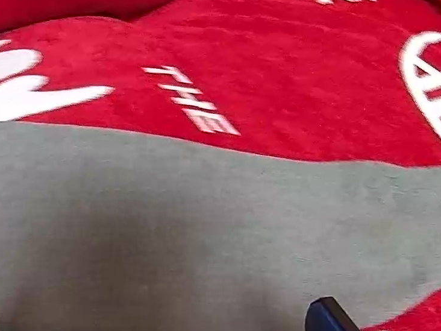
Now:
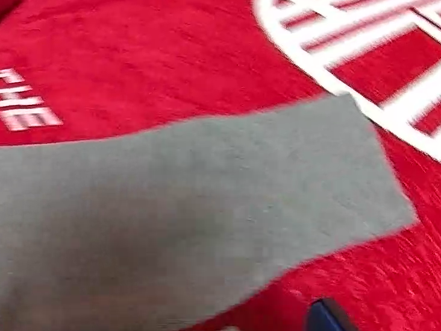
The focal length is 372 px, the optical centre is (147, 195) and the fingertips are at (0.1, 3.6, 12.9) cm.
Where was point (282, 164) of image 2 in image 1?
[433, 211]
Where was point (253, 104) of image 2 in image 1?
[410, 158]
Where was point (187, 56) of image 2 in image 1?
[355, 102]
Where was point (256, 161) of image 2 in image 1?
[416, 205]
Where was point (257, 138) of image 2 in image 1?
[416, 188]
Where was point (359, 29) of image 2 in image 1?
out of view
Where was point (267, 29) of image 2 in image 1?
[414, 95]
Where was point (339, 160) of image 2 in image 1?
out of view
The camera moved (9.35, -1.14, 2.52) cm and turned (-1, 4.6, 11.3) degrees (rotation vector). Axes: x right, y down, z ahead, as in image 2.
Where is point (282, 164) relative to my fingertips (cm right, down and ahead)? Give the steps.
In image 1: (433, 211)
Lens distortion: too large to triangulate
Estimated depth ≈ 16.3 cm
Right of the camera ≈ 6.2 cm
Down from the camera ≈ -1.5 cm
From the fingertips = (right, down, depth) − fingertips = (6.2, -1.5, 16.3) − (0.1, 3.6, 12.9) = (6.1, -5.1, 3.4) cm
Would the fingertips close on that exact spot? no
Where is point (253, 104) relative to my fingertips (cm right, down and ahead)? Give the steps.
In image 1: (410, 158)
Lens distortion: too large to triangulate
Estimated depth ≈ 19.0 cm
Right of the camera ≈ 5.7 cm
Down from the camera ≈ -4.9 cm
From the fingertips = (right, down, depth) − fingertips = (5.7, -4.9, 19.0) − (0.1, 3.6, 12.9) = (5.6, -8.5, 6.1) cm
Would the fingertips close on that exact spot? no
